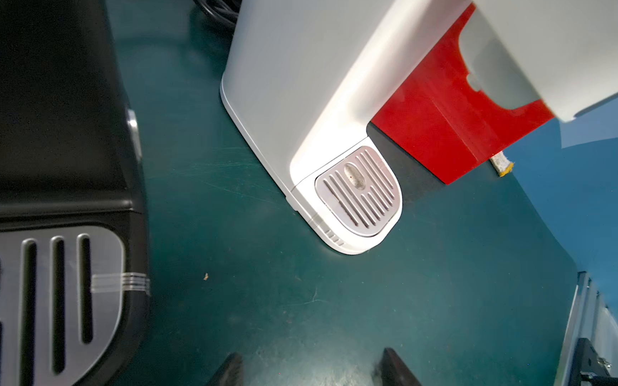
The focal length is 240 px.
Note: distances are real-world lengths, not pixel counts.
As the crow flies, point (86, 222) to point (251, 328) is 103 mm.
The range from the camera to point (244, 53) is 167 mm.
Along the camera's viewing axis, point (64, 184) is 110 mm out.
Relative to the camera, point (371, 3) sits at a depth of 111 mm.
Measured from the camera, point (86, 222) is 117 mm away.
The depth of point (69, 382) is 95 mm.
From the lens, point (251, 328) is about 148 mm away.
